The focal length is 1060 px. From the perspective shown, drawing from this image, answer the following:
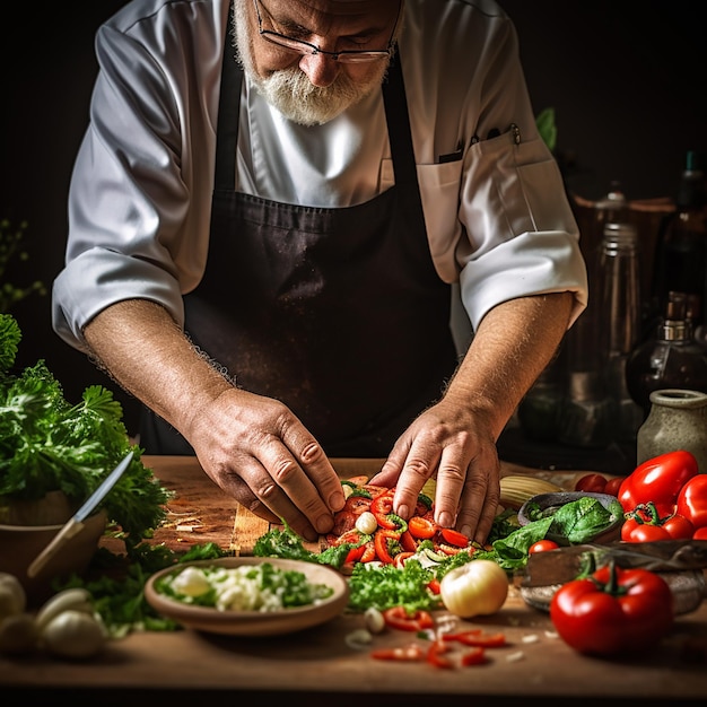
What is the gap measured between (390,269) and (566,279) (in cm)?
48

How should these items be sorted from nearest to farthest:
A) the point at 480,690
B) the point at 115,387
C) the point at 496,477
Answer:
the point at 480,690 < the point at 496,477 < the point at 115,387

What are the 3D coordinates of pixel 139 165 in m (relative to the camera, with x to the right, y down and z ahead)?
(-0.52, -0.46, 2.56)

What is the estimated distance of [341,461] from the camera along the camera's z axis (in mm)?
2705

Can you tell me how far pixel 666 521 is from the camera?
2.19m

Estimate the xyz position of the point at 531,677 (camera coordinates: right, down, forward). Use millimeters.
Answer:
(257, 467, 1523)

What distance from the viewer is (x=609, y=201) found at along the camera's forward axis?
346 cm

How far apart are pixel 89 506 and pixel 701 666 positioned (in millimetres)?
992

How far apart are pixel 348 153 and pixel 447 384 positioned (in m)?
0.67

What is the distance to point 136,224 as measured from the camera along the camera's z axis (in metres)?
2.50

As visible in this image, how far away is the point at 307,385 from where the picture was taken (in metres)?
2.81

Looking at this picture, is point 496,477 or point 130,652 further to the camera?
point 496,477

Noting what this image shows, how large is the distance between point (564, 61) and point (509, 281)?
65.1 inches

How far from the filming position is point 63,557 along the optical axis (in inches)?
68.6

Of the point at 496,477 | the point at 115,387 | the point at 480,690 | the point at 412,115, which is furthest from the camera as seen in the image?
the point at 115,387

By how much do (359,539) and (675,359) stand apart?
3.76ft

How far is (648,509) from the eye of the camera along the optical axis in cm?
225

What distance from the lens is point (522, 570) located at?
2.01 meters

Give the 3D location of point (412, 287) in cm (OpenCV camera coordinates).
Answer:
(16, -18, 286)

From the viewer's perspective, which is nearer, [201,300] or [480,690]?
[480,690]

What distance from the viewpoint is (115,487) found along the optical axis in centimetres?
184

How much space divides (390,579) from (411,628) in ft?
0.60

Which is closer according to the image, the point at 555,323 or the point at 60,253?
the point at 555,323
